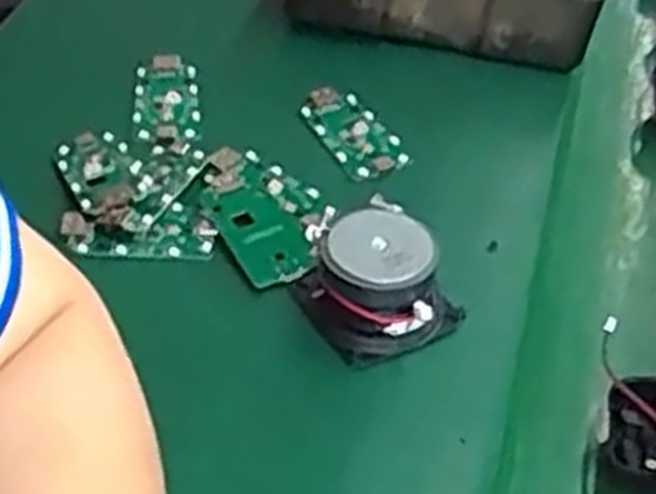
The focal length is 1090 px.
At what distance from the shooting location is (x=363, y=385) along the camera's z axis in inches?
16.04

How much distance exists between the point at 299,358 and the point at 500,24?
0.756ft

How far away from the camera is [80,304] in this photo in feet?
1.015

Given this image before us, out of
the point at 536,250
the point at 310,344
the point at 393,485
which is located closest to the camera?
the point at 393,485

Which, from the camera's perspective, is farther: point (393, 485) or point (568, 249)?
point (568, 249)

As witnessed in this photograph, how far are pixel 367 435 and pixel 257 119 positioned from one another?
0.617 feet

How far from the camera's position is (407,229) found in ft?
1.376

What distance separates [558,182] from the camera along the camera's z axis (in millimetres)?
511

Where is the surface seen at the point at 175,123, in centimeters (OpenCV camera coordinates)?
(-7.3, -5.9, 51.5)

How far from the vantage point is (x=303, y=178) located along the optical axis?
19.19 inches

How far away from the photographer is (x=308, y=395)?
0.407 metres

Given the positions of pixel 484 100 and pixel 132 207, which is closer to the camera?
pixel 132 207

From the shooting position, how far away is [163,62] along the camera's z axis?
1.788 feet

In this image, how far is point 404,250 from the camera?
0.409 meters

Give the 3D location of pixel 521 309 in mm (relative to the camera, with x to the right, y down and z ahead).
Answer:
(79, 26, 452)

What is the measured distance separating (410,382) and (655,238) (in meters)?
0.153

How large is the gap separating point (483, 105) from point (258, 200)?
14.1 cm

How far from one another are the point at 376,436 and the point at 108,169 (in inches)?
6.97

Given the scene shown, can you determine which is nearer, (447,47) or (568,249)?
(568,249)

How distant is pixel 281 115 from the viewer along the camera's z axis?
0.524m

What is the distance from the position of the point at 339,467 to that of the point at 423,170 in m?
0.162

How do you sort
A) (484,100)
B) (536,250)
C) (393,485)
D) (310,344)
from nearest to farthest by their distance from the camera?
(393,485)
(310,344)
(536,250)
(484,100)

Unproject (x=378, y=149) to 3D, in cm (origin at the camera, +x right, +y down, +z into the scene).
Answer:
(2.3, -4.5, 50.5)
